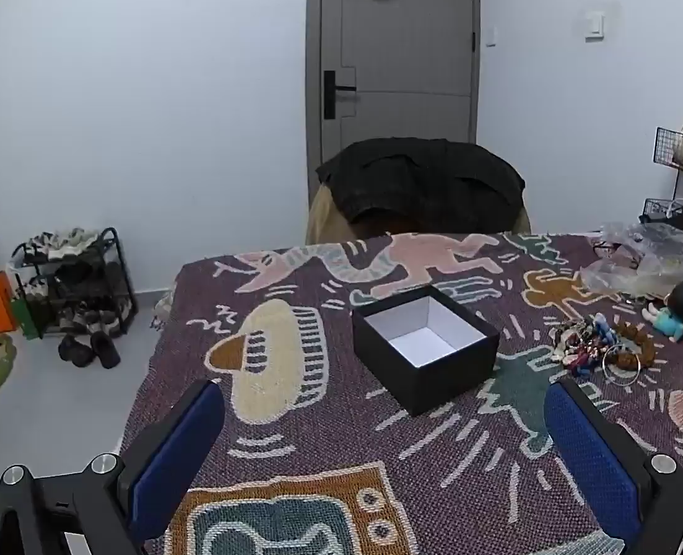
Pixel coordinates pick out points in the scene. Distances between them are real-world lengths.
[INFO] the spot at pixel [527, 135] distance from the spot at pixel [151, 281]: 1.97 meters
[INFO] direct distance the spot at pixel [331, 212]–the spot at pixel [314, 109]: 1.07 meters
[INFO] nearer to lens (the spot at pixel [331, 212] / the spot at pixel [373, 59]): the spot at pixel [331, 212]
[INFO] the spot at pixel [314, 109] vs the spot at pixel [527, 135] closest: the spot at pixel [527, 135]
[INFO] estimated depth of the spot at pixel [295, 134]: 1.70 meters
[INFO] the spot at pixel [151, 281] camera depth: 1.87 meters
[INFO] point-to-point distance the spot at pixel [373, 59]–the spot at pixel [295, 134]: 0.52 meters
